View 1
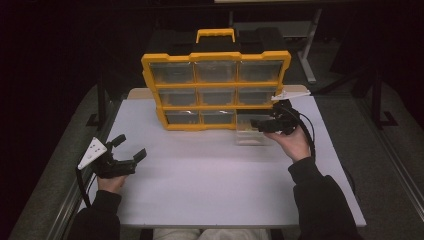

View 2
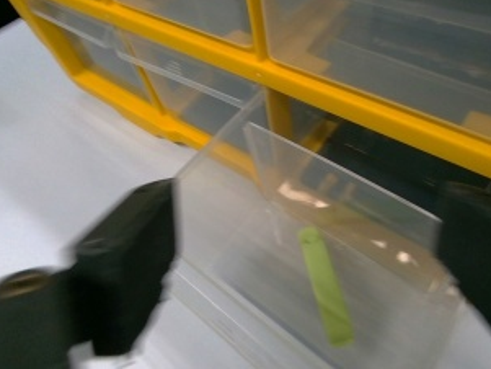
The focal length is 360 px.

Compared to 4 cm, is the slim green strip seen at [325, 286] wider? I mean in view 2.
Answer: no
